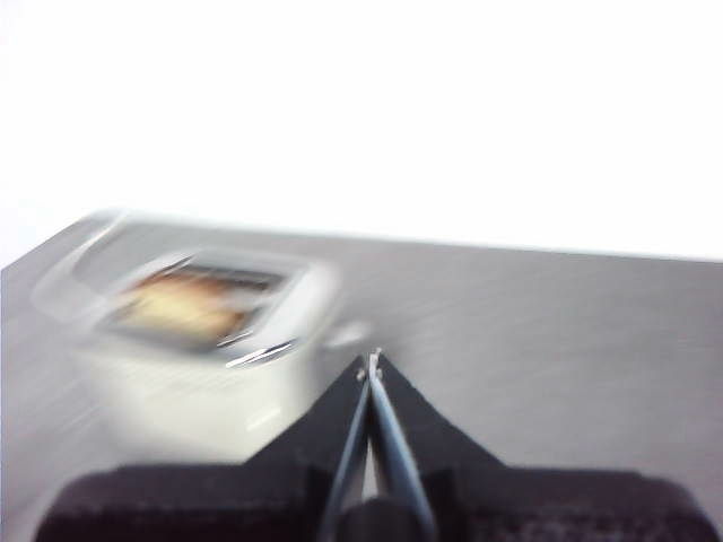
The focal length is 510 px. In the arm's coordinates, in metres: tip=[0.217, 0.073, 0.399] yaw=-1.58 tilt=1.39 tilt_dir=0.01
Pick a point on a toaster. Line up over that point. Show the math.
Toaster: pixel (198, 340)
Going straight down, the gripper lands: below the picture
Gap right in the picture ≈ -0.174 m
Gap up in the picture ≈ 0.276 m
Picture right, in the arm's axes = (cos(yaw), sin(yaw)) = (cos(-1.58), sin(-1.58)) = (-0.009, -1.000)
Picture up, in the arm's axes = (-sin(yaw), cos(yaw)) = (1.000, -0.009)
Move = gap right · picture right + gap up · picture up = -0.174 · (-0.009, -1.000) + 0.276 · (1.000, -0.009) = (0.278, 0.172) m
New position = tip + move = (0.217, 0.073) + (0.278, 0.172) = (0.495, 0.245) m
Length of the move = √(0.278² + 0.172²) = 0.327 m
Lined up before the move (within 0.02 m)? 0.327 ≥ 0.02, so no
